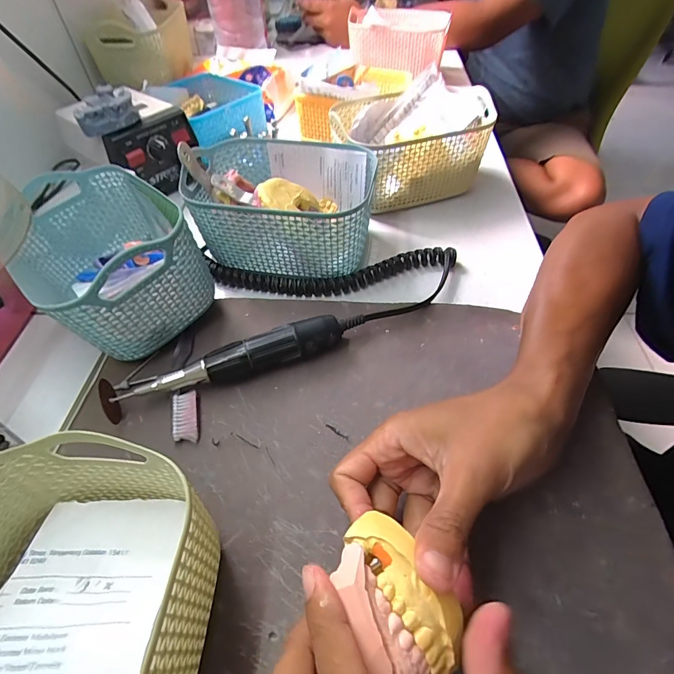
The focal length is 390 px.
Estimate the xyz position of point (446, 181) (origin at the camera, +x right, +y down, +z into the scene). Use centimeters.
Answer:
(12.2, -17.2, 42.8)

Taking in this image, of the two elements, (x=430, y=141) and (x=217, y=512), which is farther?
(x=430, y=141)

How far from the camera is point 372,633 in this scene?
144 millimetres

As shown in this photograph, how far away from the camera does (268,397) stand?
0.293 m

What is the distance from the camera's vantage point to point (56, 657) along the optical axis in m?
0.162

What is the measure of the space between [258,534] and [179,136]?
435 mm

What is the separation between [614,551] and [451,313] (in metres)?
0.194

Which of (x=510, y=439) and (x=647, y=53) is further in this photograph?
(x=647, y=53)

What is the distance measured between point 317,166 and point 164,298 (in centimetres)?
21.0

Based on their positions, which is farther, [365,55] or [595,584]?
[365,55]

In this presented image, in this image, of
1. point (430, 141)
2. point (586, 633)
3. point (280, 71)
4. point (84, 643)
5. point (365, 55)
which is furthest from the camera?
point (365, 55)

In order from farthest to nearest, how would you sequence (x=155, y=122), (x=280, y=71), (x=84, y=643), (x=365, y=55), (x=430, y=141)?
(x=365, y=55), (x=280, y=71), (x=155, y=122), (x=430, y=141), (x=84, y=643)

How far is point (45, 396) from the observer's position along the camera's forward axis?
1.075 feet

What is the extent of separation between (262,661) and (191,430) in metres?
0.140

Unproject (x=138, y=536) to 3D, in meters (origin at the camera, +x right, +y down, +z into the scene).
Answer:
(-0.106, 0.107, 0.206)

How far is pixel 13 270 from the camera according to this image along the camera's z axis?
272mm

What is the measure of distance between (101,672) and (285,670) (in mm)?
84

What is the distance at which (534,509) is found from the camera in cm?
23.9

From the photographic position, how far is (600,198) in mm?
952

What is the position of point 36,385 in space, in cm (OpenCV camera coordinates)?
(-25.3, 4.1, 32.5)

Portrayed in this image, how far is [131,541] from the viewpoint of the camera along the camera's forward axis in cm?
20.4

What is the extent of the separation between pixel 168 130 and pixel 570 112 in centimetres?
109.4

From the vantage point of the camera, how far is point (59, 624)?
0.172 meters
